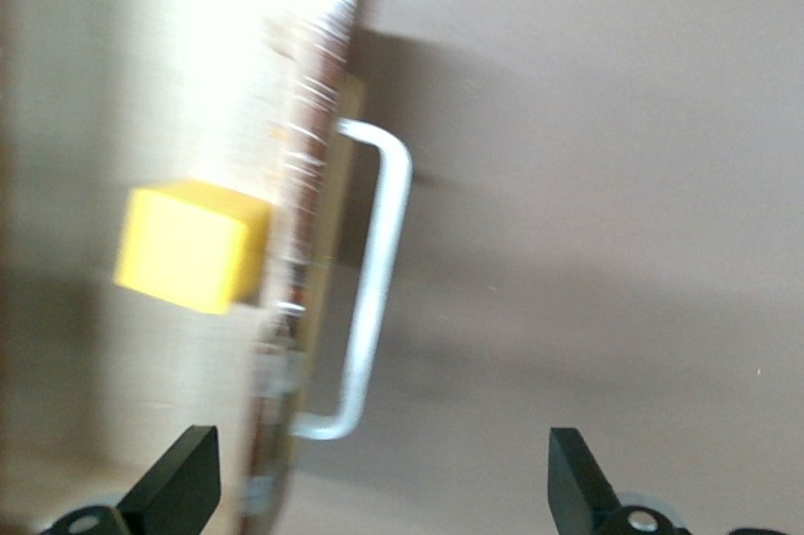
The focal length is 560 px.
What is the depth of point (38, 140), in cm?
25.7
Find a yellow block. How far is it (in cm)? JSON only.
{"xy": [193, 242], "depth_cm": 25.0}
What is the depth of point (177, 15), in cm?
26.9
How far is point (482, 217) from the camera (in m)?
0.41
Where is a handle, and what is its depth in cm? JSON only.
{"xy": [324, 428], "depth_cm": 29.5}
